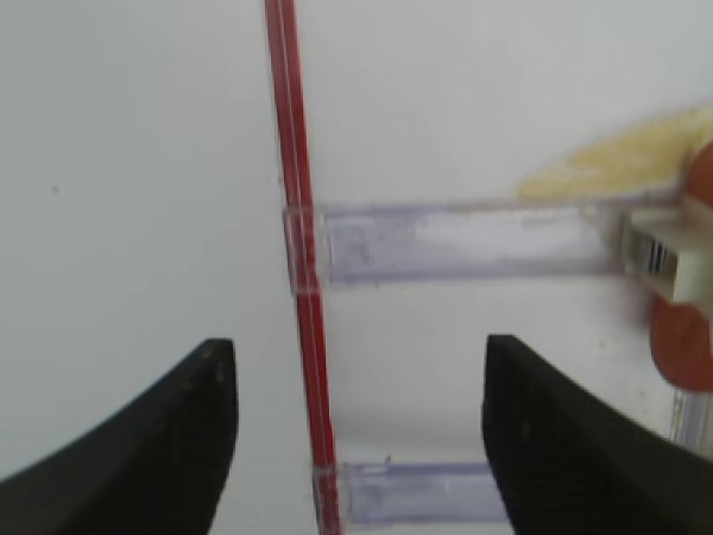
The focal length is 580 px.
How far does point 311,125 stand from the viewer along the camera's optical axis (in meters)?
0.22

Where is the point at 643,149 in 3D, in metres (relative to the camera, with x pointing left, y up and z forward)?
(-0.108, 0.045, 0.219)

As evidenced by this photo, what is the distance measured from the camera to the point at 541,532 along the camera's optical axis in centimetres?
9.2

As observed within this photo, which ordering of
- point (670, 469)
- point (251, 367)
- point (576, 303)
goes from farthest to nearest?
point (251, 367), point (576, 303), point (670, 469)

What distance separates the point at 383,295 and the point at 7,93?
16.8 centimetres

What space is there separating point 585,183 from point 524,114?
3.7 centimetres

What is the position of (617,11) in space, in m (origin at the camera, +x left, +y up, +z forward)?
(-0.091, 0.089, 0.201)

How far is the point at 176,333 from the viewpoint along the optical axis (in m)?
0.26

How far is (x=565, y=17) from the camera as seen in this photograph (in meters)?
0.20

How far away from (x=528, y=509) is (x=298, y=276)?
6.41 inches

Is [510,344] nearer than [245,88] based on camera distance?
Yes

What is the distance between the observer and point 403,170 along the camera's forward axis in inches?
8.95

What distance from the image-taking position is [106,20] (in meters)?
0.21

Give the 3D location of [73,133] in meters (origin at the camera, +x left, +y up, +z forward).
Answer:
(0.112, 0.053, 0.229)

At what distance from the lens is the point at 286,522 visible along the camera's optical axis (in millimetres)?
305

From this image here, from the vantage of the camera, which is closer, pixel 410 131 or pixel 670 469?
pixel 670 469

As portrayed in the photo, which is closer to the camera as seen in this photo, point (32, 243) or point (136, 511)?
point (136, 511)

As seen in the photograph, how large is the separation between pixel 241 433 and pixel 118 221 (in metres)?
0.12

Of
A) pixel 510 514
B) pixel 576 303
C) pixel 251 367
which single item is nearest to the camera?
pixel 510 514

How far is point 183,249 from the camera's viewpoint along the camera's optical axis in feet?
0.81

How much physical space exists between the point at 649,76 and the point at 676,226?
2.15 inches

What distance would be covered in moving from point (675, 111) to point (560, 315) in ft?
0.30

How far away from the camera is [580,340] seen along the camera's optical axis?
252mm
